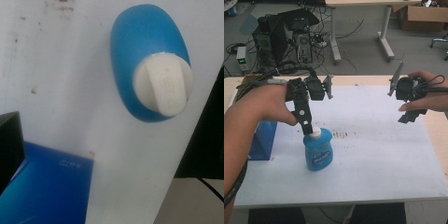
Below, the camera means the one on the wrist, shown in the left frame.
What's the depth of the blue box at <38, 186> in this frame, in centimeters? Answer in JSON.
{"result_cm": 24.2}
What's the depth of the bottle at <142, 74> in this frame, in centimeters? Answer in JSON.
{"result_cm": 11.2}
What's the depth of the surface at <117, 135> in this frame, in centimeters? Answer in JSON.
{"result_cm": 32.5}
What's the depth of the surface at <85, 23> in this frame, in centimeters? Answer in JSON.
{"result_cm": 27.7}
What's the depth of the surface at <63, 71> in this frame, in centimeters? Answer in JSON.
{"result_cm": 29.5}
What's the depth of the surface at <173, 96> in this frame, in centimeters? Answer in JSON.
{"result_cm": 10.6}
